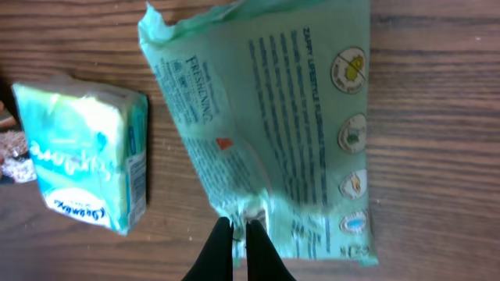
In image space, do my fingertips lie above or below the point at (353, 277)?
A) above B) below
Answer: A
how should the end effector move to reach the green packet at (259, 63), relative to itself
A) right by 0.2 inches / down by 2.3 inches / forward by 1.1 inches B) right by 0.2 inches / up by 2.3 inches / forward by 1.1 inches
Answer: B
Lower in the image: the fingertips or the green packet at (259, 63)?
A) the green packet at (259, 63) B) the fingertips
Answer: B
